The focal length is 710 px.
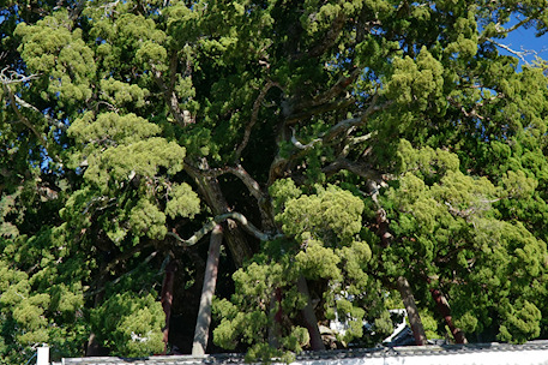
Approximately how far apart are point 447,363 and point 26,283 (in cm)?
749

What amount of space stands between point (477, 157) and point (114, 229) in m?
6.96

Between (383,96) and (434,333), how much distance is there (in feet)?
35.3

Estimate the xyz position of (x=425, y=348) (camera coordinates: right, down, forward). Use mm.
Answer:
(2675, 2935, 12758)

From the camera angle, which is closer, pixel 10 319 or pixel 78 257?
pixel 78 257

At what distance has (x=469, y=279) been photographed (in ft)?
40.4

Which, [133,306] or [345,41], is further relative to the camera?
[345,41]

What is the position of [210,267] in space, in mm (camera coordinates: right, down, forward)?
(-1203, 1598, 13588)

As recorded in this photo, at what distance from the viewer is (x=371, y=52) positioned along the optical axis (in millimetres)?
12181

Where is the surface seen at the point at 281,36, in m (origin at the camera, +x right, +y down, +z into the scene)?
(0.15, -2.94, 14.29)

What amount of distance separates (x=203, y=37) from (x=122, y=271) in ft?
17.0

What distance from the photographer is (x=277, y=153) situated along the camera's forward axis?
1352 centimetres

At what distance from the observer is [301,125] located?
14.8m

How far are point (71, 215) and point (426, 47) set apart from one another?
267 inches

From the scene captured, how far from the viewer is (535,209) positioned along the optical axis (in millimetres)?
13036

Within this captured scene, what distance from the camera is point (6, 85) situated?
486 inches

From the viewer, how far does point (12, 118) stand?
1339 centimetres

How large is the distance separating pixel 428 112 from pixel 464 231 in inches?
84.4

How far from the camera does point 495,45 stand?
13298mm

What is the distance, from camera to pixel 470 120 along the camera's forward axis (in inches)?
545
